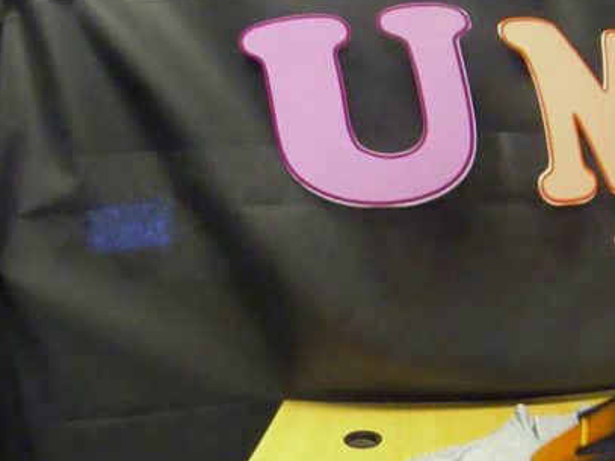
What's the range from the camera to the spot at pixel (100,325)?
0.623 m
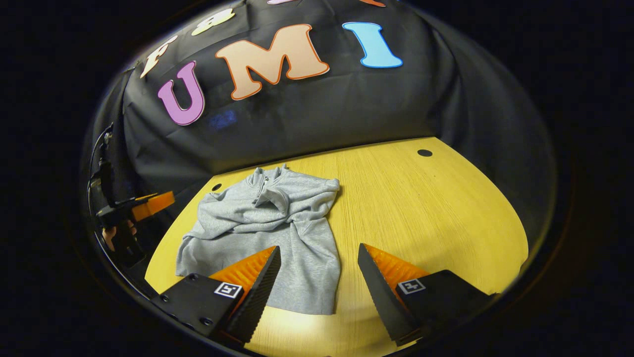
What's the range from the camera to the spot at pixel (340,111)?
0.533 m
